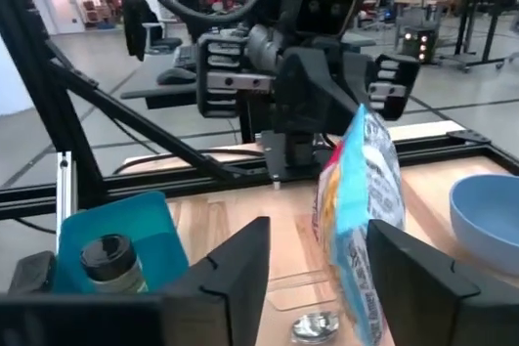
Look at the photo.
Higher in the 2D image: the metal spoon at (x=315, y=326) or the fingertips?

the fingertips

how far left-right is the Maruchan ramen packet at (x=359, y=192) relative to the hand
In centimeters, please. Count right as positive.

+1.8

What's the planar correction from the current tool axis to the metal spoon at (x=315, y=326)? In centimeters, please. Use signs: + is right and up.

(+1.3, -19.4)

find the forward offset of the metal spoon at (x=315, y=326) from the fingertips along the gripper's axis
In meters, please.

0.148

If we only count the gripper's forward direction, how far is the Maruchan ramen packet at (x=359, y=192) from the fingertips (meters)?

0.025

